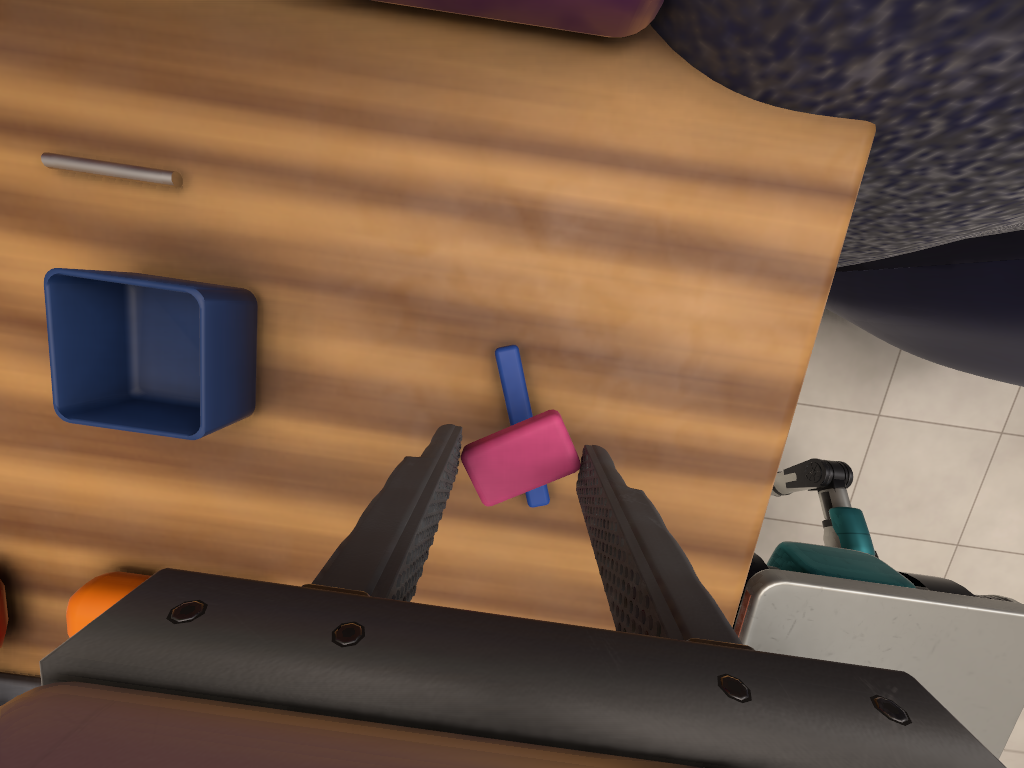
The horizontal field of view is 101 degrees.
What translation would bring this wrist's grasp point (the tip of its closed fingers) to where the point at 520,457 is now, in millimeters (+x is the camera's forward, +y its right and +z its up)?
(-14, 0, 3)

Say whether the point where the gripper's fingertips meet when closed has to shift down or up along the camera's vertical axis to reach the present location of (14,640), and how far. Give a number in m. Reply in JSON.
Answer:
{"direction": "down", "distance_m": 0.141}

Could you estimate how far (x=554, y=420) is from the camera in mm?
188

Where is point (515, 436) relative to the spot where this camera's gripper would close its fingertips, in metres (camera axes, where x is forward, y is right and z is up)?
(-0.015, -0.002, 0.012)

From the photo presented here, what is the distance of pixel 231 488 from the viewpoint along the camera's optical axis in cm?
26.7

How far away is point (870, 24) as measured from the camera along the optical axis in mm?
169

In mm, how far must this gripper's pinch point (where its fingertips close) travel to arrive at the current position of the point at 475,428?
58

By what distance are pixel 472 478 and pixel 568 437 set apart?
1.87 inches

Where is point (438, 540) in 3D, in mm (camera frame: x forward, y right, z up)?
(272, -47, -100)

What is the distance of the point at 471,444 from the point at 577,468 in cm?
5.0

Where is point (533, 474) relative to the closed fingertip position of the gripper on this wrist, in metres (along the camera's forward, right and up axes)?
(-0.012, 0.006, -0.005)

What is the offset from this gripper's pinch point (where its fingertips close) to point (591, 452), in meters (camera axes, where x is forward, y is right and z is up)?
(-0.013, 0.032, 0.005)

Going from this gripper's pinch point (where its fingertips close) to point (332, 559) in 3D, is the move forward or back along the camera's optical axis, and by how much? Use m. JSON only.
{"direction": "back", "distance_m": 0.110}

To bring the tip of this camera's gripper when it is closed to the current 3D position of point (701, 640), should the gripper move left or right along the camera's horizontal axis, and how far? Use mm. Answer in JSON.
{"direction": "right", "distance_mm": 34}

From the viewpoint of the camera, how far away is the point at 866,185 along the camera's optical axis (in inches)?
11.00

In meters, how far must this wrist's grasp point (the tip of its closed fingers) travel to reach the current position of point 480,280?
0.102

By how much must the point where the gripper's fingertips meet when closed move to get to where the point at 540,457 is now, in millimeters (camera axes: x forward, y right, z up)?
(-14, 9, 3)

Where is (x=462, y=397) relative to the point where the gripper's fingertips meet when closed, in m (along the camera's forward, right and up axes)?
(0.048, -0.033, 0.028)

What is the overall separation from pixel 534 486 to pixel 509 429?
0.028 metres

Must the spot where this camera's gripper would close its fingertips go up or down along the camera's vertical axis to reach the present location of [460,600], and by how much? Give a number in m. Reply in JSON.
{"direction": "down", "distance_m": 0.107}
